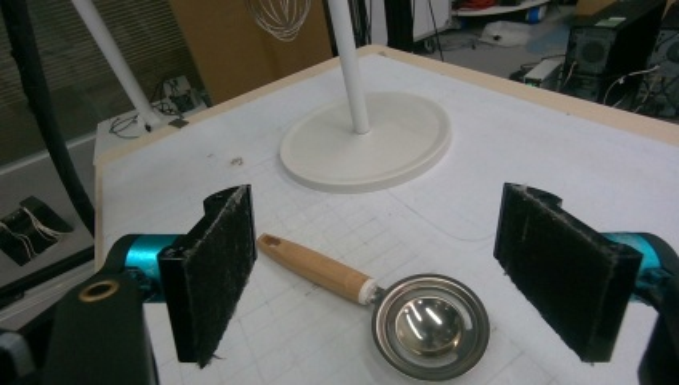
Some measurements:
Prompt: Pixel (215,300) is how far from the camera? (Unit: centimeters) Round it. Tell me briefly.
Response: Close to 8 cm.

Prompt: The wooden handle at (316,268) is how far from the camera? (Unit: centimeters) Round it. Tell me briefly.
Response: Close to 26 cm.

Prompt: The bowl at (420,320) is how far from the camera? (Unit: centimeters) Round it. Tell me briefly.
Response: Close to 22 cm.

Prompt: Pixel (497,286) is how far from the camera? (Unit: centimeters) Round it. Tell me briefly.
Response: Close to 24 cm.

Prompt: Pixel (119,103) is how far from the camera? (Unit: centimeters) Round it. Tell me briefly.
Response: Close to 260 cm.

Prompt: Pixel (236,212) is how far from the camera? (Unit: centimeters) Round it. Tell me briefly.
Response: Close to 9 cm.

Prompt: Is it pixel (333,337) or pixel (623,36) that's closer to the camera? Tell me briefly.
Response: Pretty sure it's pixel (333,337).

